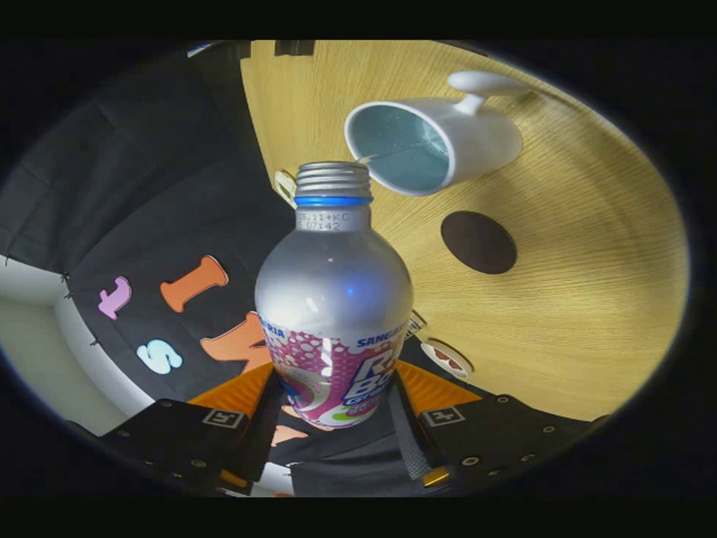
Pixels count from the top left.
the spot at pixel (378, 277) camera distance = 9 cm.
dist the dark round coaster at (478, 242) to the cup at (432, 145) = 13 cm.
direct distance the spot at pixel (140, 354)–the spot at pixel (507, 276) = 110 cm.
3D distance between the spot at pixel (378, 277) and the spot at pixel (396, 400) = 8 cm.
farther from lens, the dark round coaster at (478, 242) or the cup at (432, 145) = The dark round coaster.
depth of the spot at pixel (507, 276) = 23 cm.
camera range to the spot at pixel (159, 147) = 55 cm.
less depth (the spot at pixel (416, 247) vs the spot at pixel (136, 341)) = The spot at pixel (416, 247).
